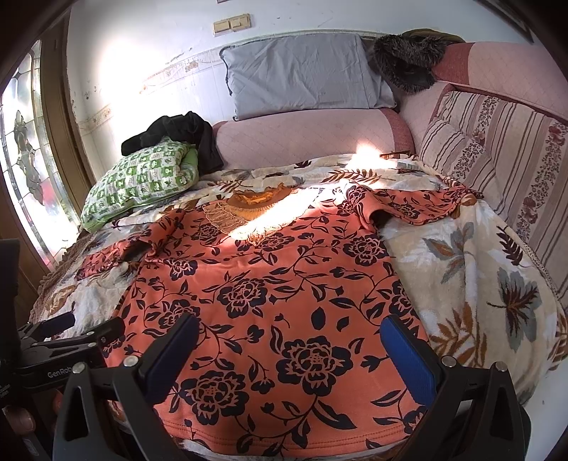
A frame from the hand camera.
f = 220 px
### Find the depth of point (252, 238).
Approx. 420 mm

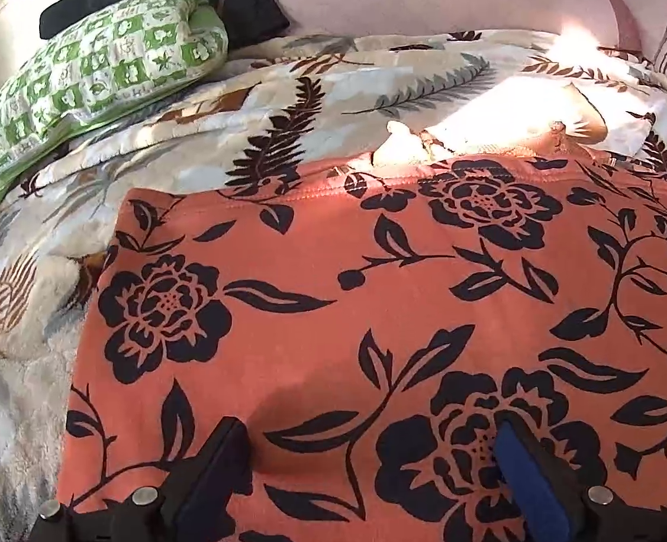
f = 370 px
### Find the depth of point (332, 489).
Approx. 95 mm

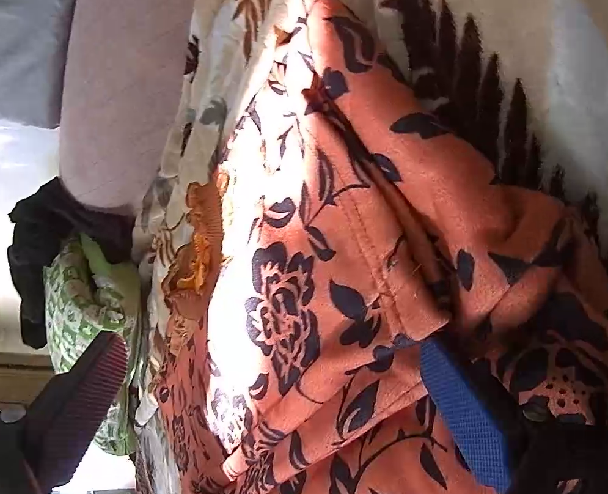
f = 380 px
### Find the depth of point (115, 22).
Approx. 350 mm

